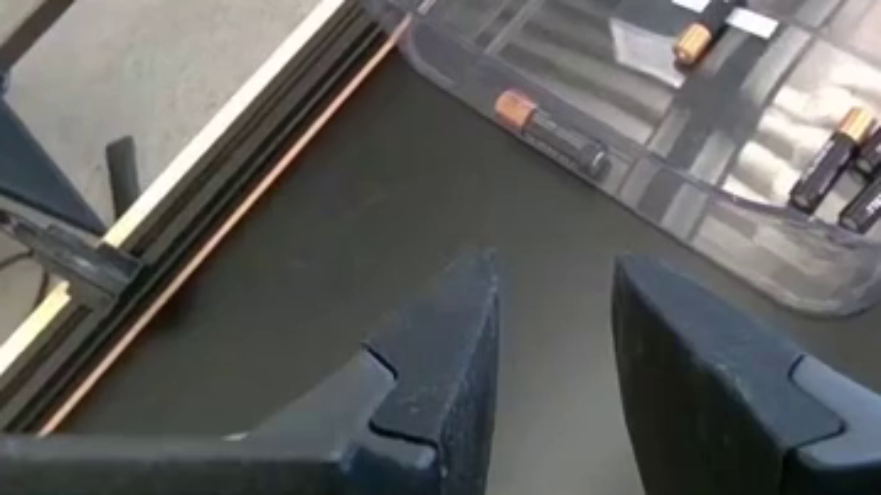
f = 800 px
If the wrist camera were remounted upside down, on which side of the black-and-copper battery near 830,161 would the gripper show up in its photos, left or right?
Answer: right
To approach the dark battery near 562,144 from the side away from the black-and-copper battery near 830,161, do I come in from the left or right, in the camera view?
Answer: left
